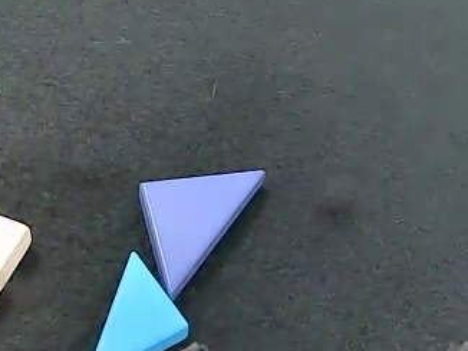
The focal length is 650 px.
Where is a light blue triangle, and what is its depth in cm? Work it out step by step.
Location: (139, 324)
Opposite edges: (107, 318), (177, 344)
Span in pixels = √((177 − 107)² + (344 − 318)²) = 75 px
Real span ≈ 2.2 cm
Distance from the camera = focal length × real span / span in pixels = 650 × 2.2 / 75 = 19.1 cm
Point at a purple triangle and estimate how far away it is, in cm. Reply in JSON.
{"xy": [195, 216], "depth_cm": 21.9}
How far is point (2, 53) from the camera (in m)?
0.260
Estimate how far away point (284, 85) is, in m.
0.275
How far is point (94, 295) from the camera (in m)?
0.205
